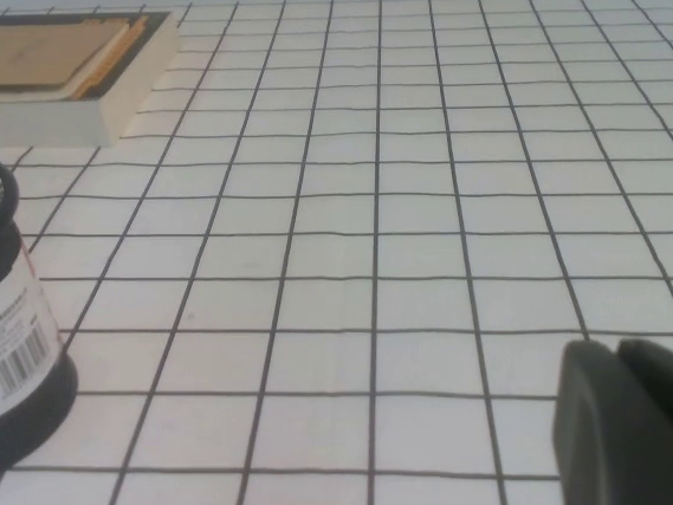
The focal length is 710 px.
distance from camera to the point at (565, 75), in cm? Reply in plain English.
The distance from the camera to the point at (565, 75) is 55.6 centimeters.
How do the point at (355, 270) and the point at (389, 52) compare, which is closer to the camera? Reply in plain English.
The point at (355, 270) and the point at (389, 52) differ in depth, and the closer of them is the point at (355, 270).
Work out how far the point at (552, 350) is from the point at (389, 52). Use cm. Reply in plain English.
The real-world distance between the point at (552, 350) and the point at (389, 52) is approximately 36.5 centimeters.
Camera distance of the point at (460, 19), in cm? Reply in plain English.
The estimated depth of the point at (460, 19) from the camera is 66.6 centimeters.
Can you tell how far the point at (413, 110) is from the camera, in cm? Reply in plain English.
From the viewpoint of this photo, the point at (413, 110) is 52.0 centimeters away.
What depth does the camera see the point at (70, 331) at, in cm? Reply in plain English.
Relative to the camera, the point at (70, 331) sits at a depth of 34.5 centimeters.
